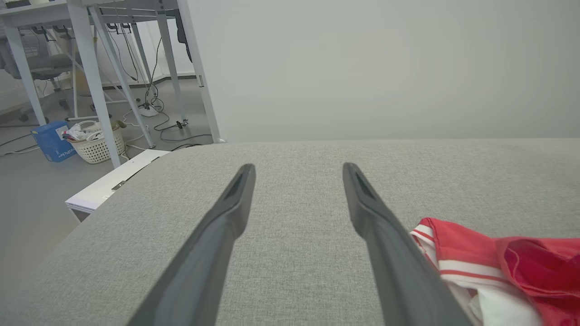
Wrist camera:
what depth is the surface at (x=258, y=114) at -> I'd estimate 70 cm.
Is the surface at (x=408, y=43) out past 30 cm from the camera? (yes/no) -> yes
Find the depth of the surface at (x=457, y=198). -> Somewhere near 27 cm.
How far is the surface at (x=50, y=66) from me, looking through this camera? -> The depth is 176 cm.
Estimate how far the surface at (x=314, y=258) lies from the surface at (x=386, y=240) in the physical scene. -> Estimated: 18 cm.
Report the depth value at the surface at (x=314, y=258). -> Around 22 cm.
